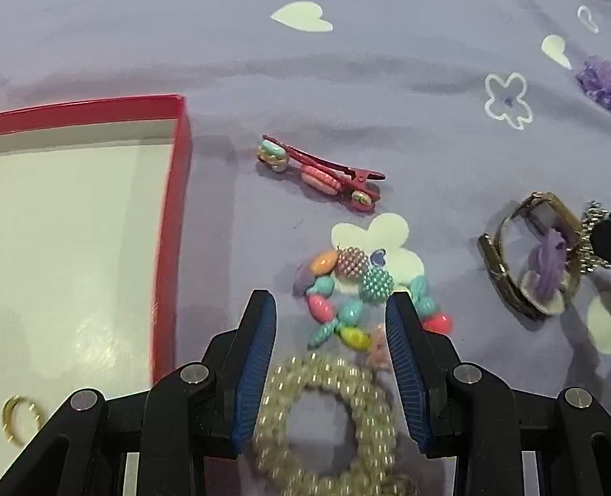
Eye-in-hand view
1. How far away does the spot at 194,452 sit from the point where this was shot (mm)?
64 millimetres
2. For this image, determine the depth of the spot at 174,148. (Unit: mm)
138 millimetres
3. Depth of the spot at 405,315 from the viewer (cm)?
10.5 centimetres
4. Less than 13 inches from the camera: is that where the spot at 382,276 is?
yes
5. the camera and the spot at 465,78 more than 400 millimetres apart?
no
